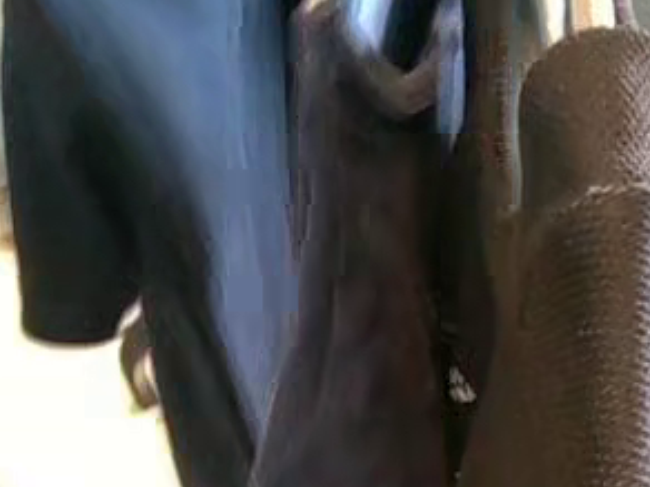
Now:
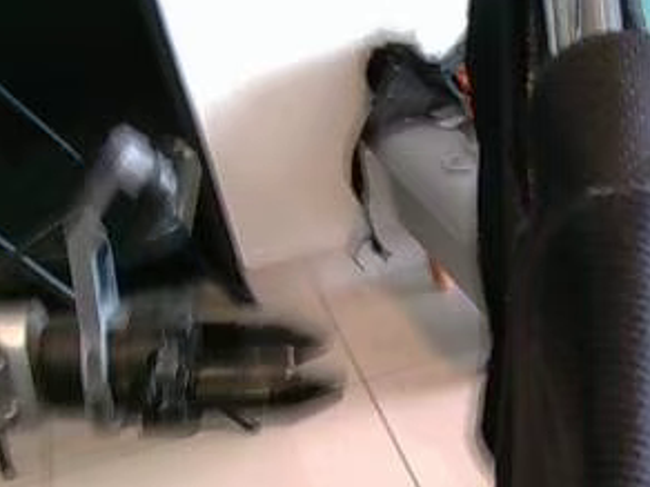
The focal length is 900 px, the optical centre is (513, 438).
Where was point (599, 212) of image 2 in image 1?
on the gripper
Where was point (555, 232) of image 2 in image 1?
on the gripper
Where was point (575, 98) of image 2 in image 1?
on the gripper
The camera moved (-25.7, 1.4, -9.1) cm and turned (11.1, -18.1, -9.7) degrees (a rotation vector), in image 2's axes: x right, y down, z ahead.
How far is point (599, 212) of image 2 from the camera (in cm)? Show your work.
Match in image 1: it moves with the camera, so can't triangulate
Estimated depth ~ 9.7 cm
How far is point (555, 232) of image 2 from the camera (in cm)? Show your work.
Match in image 1: it moves with the camera, so can't triangulate
Estimated depth ~ 10.0 cm
